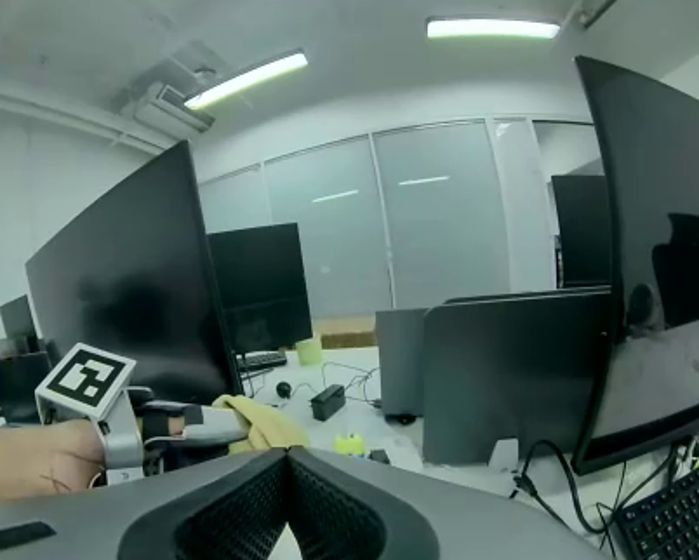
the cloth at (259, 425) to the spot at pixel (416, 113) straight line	9.9 feet.
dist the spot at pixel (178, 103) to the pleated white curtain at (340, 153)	Not found.
